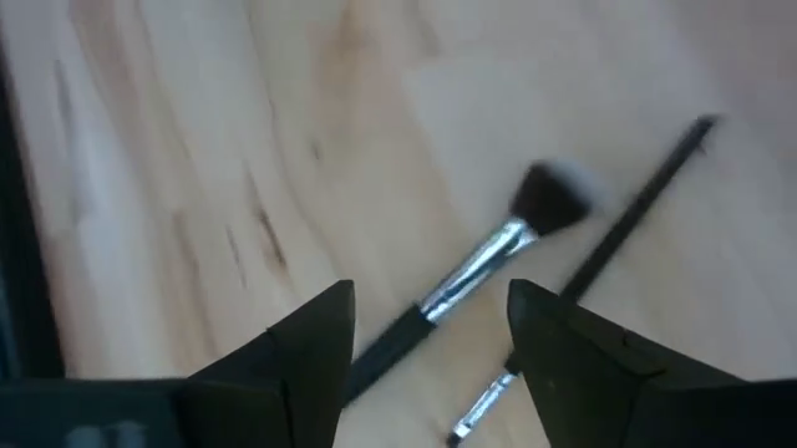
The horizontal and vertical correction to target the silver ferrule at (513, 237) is 0.028 m right and 0.006 m up.
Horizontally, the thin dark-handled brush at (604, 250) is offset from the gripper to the right.
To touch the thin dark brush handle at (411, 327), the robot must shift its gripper 0.007 m left, 0.028 m down and 0.027 m forward.
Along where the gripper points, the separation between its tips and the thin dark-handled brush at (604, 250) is 0.026 m.
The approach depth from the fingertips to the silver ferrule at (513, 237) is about 0.031 m.
